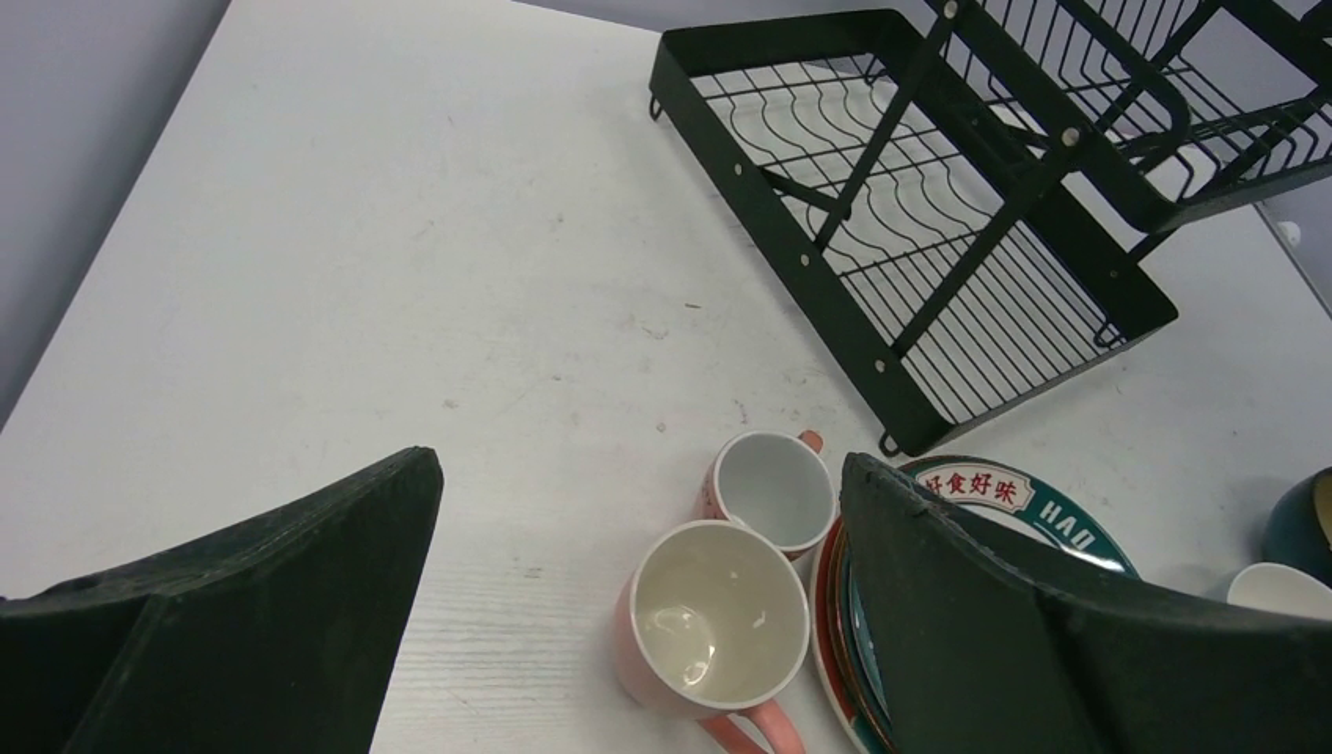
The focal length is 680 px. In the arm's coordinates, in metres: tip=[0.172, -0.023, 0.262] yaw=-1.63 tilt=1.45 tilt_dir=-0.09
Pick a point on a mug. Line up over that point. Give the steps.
Mug: pixel (709, 632)
Spot straight below the gripper: (541, 668)
Error right in the image ≈ 0.094 m
Error up in the image ≈ 0.024 m
Image right, in the arm's axes = (cos(yaw), sin(yaw)) = (cos(-1.63), sin(-1.63)) = (-0.059, -0.998)
Image up, in the arm's axes = (-sin(yaw), cos(yaw)) = (0.998, -0.059)
Move = error right × image right + error up × image up = 0.094 × (-0.059, -0.998) + 0.024 × (0.998, -0.059) = (0.018, -0.095) m
Target = tip + move = (0.172, -0.023) + (0.018, -0.095) = (0.190, -0.118) m
Length of the move = √(0.018² + (-0.095)²) = 0.097 m
Lined up before the move (within 0.02 m)? 0.097 ≥ 0.02, so no
